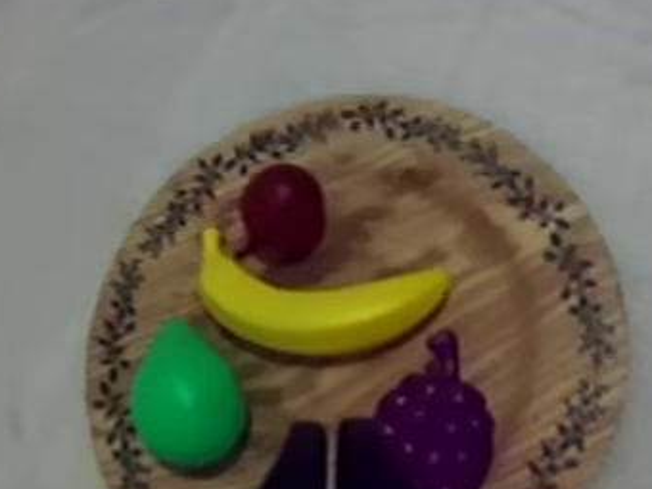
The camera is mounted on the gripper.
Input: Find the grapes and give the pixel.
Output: (436, 438)
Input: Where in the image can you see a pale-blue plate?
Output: The camera can't see the pale-blue plate from here.
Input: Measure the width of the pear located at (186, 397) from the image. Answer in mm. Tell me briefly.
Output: Looks like 72 millimetres.
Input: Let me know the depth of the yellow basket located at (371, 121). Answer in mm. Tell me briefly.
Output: I can't find the yellow basket in this picture.
